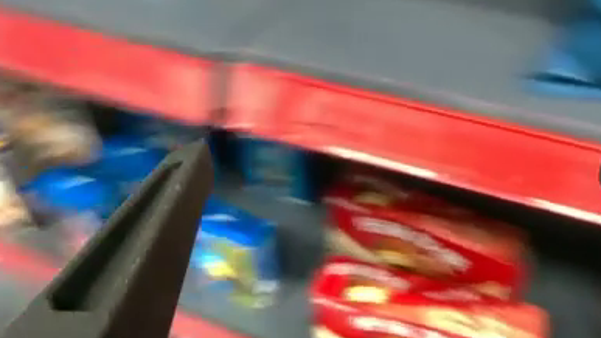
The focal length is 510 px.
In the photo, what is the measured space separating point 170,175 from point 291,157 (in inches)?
22.63

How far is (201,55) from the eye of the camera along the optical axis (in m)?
0.33

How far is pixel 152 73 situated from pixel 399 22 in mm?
166

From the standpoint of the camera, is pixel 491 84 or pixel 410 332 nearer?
pixel 491 84

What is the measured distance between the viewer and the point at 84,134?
2.204 feet

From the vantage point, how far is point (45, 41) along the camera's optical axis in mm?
386

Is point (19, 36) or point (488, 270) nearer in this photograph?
point (19, 36)

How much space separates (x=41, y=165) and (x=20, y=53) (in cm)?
35.9

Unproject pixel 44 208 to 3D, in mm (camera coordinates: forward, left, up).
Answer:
(770, 352, -55)

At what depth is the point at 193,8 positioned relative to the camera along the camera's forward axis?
374 millimetres

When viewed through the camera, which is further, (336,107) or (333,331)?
(333,331)

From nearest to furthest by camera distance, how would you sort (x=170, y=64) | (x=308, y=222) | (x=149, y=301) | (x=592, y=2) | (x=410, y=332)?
(x=149, y=301), (x=592, y=2), (x=170, y=64), (x=410, y=332), (x=308, y=222)

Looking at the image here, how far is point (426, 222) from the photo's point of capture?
0.58 meters

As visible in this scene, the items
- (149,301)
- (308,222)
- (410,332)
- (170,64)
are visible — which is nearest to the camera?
(149,301)

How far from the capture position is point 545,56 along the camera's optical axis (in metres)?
0.28

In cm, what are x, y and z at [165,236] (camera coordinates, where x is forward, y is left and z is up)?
(10.1, 2.5, -1.3)

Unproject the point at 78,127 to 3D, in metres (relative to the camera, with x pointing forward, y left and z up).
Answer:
(0.670, 0.267, 0.051)

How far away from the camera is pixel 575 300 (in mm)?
598

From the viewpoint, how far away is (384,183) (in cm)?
61.6

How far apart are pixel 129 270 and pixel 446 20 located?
30.2cm

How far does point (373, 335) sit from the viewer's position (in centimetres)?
54.4

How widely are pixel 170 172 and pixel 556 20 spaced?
12.12 inches

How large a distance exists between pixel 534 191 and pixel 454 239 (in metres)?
0.32
